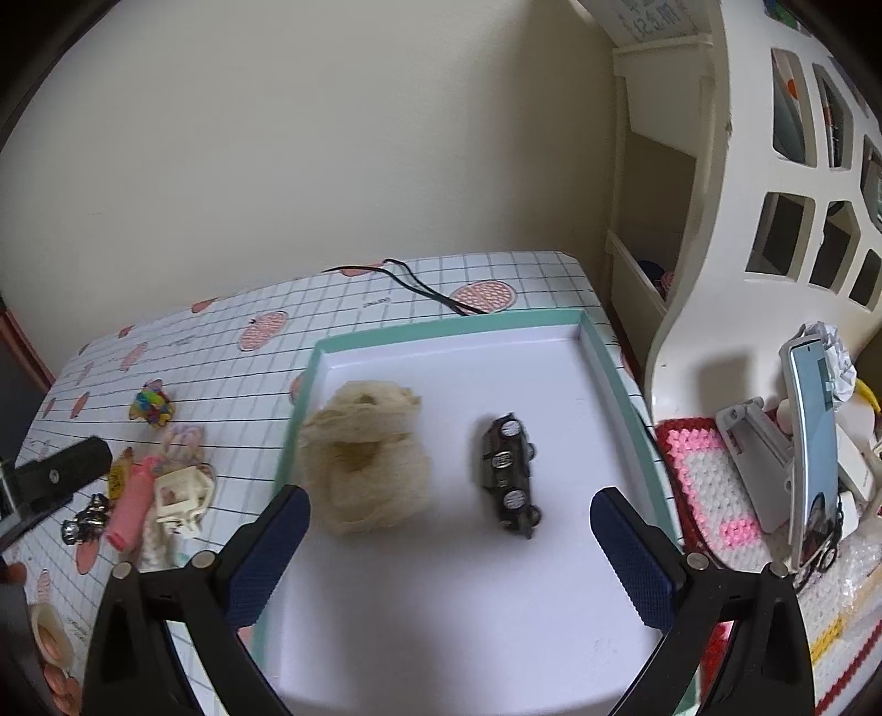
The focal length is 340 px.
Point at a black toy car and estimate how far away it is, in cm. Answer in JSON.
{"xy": [506, 453], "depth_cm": 18.3}
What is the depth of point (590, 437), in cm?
21.7
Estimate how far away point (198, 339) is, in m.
0.38
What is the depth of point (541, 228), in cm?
43.8
